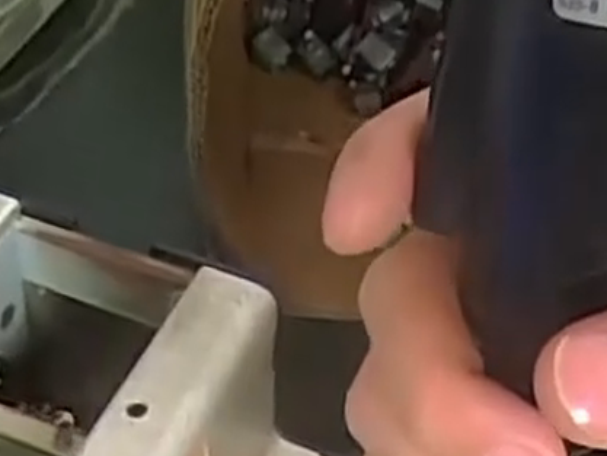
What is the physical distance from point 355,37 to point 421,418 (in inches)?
16.54

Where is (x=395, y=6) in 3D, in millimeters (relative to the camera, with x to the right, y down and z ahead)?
(48, -117, 581)

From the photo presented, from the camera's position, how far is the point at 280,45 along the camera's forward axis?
602mm

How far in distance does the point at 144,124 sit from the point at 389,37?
15.9cm

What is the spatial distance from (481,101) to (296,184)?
0.362 metres

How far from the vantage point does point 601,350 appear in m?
0.161

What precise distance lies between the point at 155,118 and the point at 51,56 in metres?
0.084

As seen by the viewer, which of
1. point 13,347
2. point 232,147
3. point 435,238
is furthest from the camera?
point 232,147

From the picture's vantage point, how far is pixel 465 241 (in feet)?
0.620

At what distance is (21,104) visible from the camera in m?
0.580

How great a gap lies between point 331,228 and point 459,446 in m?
0.043

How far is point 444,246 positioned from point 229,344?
107 millimetres

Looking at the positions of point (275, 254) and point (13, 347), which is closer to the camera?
point (13, 347)

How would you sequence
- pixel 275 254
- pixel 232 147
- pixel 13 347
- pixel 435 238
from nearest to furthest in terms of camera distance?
pixel 435 238 < pixel 13 347 < pixel 275 254 < pixel 232 147

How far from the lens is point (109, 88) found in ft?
2.096

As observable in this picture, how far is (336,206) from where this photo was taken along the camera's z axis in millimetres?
179

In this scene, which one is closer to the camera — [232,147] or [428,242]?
[428,242]

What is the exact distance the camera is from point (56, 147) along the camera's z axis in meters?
0.595

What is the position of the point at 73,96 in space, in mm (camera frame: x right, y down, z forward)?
(-130, -74, 611)

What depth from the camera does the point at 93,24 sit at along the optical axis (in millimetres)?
628

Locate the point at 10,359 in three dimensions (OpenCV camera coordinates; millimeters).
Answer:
(-91, 41, 336)

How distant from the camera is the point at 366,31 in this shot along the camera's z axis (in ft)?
1.948
